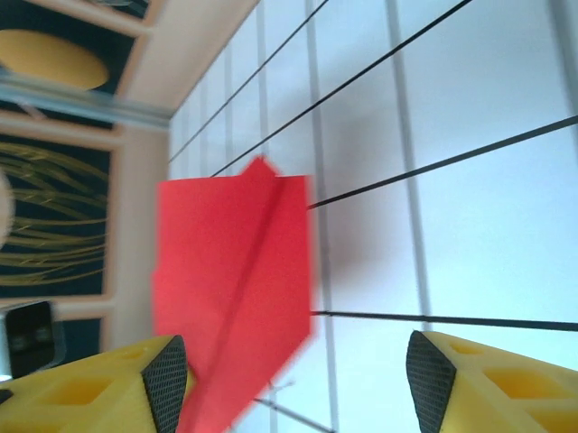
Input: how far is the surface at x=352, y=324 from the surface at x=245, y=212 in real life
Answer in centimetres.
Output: They're about 13.9 centimetres apart.
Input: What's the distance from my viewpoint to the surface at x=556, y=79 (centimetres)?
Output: It's about 18.3 centimetres away.
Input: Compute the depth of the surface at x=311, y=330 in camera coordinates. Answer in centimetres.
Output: I'd estimate 21.2 centimetres.
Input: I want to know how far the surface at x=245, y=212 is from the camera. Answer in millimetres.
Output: 220 millimetres.
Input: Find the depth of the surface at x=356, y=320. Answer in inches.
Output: 11.3 inches, roughly.
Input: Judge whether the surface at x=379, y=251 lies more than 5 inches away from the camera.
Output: Yes.
